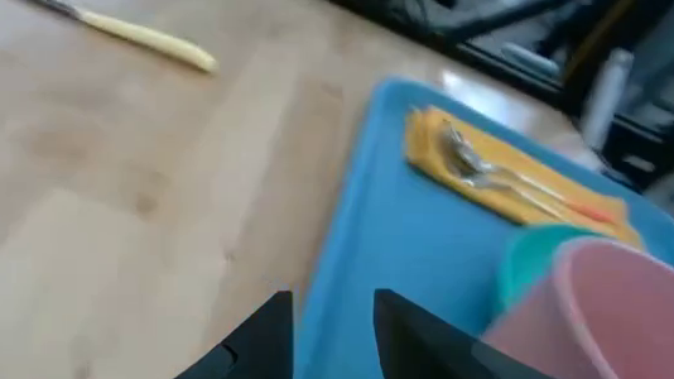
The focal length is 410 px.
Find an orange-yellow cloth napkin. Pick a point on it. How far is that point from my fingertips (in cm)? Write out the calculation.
Where the fingertips would meet: at (330, 303), depth ≈ 11.0 cm
Orange-yellow cloth napkin: at (497, 152), depth ≈ 39.3 cm
Forward = object depth - fingertip depth = 39.3 - 11.0 = 28.3 cm
Right of the fingertips ≈ 18.9 cm
Down from the fingertips ≈ -9.6 cm
Distance = √(forward² + right² + down²) = √(28.3² + 18.9² + (-9.6)²) = 35.4 cm
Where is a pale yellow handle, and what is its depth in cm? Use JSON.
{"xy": [141, 36], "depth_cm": 31.4}
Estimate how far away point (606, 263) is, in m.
0.13
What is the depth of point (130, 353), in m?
0.15
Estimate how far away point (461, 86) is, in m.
0.55
